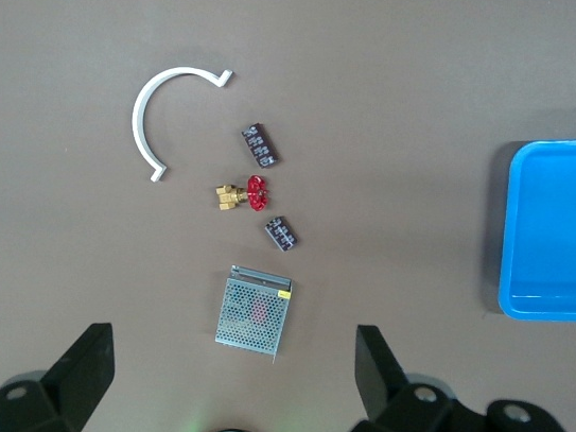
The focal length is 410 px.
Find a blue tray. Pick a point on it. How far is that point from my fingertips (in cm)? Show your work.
Where the fingertips would meet: pixel (234, 347), depth ≈ 16.4 cm
Blue tray: pixel (554, 305), depth ≈ 60.5 cm
Forward = object depth - fingertip depth = 60.5 - 16.4 = 44.1 cm
Right of the fingertips ≈ 44.7 cm
Down from the fingertips ≈ 10.5 cm
Distance = √(forward² + right² + down²) = √(44.1² + 44.7² + 10.5²) = 63.7 cm
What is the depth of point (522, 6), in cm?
55.2
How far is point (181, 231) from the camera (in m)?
0.655
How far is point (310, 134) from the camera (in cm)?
60.9
